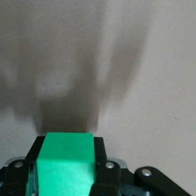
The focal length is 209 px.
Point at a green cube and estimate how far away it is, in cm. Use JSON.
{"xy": [66, 163], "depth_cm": 12.1}
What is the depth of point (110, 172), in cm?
11.0
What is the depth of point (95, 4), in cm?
14.4
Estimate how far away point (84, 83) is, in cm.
16.0
